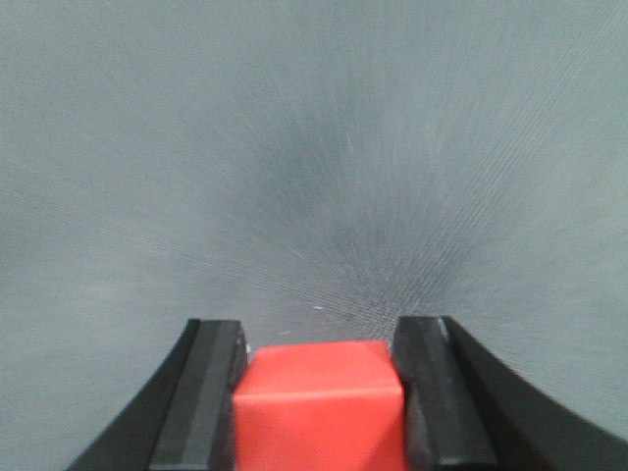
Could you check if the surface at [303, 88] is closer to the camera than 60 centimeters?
Yes.
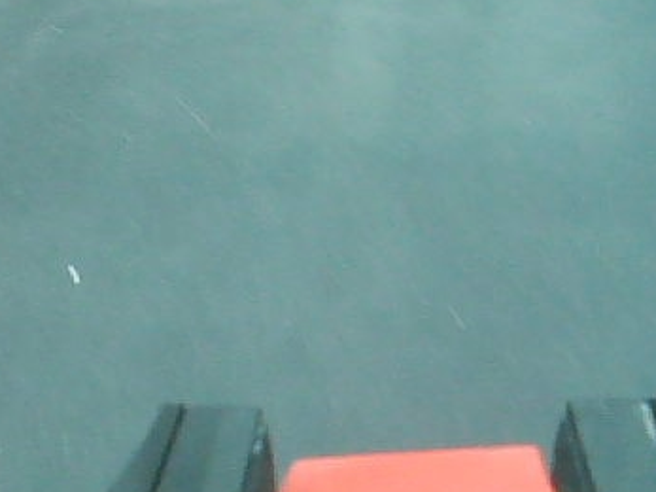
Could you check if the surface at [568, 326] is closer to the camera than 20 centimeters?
No.
